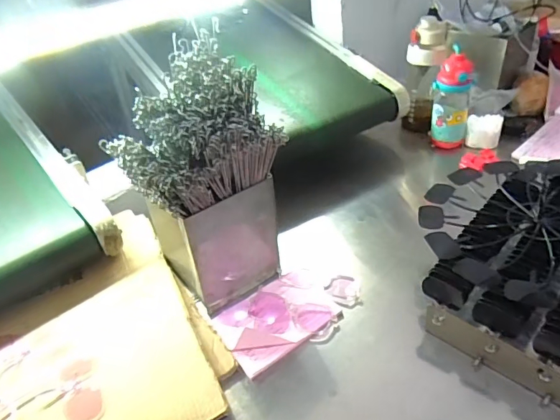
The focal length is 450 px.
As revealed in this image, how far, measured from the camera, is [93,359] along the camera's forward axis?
2.143 feet

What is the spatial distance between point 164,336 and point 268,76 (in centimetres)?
64.7

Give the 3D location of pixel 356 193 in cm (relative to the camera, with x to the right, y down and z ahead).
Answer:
(19.9, -4.4, 116.6)

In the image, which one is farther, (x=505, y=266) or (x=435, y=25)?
(x=435, y=25)

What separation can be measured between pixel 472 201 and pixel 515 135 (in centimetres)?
44.0

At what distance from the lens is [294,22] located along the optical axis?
121.9 cm

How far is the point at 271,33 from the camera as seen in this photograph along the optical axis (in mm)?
1215

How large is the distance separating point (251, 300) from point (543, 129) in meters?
0.774

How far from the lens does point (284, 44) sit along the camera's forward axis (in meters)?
1.184

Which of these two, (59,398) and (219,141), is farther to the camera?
(59,398)

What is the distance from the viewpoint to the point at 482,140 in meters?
1.038

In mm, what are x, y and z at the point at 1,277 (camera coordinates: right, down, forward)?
(-432, 105, 696)

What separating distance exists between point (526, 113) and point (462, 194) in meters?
0.521

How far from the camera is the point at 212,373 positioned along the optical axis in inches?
24.03

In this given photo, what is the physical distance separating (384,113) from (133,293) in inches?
26.69

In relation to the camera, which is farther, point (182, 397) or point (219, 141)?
point (182, 397)

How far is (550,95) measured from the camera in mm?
1077

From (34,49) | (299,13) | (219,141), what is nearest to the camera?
(219,141)

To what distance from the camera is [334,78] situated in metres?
1.076

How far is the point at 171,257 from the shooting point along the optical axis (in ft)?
2.599

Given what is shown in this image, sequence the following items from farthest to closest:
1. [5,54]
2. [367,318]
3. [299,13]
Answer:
[5,54]
[299,13]
[367,318]

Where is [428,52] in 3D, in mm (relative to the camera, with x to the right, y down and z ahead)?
(336, -354, 1013)

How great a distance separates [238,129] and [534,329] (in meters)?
0.427
